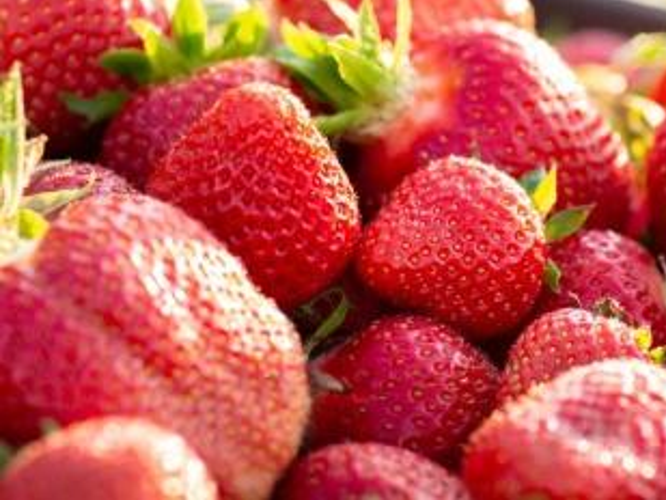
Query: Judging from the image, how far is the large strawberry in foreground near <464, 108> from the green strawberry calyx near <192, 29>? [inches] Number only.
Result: 1.8
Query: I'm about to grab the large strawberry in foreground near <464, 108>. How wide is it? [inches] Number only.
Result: 1.2
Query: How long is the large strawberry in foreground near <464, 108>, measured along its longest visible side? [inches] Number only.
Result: 2.0
